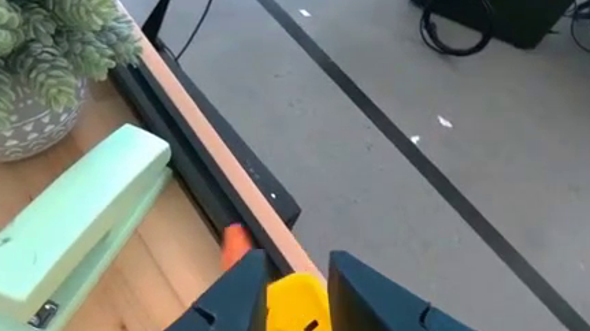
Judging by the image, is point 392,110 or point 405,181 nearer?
point 405,181

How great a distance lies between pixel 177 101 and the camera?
0.942 feet

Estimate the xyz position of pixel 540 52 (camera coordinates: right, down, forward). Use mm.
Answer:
(1092, -502, 2107)

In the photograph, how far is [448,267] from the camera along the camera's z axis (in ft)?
4.203

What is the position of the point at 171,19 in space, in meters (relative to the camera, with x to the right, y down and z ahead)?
(-0.462, -0.541, 1.653)

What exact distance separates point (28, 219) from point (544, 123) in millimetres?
1956

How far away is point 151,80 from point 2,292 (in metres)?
0.161

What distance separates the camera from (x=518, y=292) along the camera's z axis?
1.291m

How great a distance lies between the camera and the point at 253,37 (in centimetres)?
169.6

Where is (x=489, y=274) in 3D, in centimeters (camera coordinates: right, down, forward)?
(55.5, 31.4, 130.4)

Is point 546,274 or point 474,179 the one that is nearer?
point 546,274

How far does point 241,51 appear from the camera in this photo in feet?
5.364

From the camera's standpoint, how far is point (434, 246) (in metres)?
1.312

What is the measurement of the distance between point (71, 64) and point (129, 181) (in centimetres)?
5.9

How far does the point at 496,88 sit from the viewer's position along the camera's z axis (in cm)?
186.9

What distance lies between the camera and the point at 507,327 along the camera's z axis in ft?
3.965

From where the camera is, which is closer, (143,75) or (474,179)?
(143,75)

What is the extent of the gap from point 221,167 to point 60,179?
90 mm

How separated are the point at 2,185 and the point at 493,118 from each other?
1777mm

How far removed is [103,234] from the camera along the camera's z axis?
0.197 meters

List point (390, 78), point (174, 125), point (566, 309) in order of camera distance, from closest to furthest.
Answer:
point (174, 125) < point (566, 309) < point (390, 78)

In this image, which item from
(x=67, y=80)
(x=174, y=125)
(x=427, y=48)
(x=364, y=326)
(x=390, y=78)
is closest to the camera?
(x=364, y=326)

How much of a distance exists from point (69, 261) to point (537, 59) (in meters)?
2.269
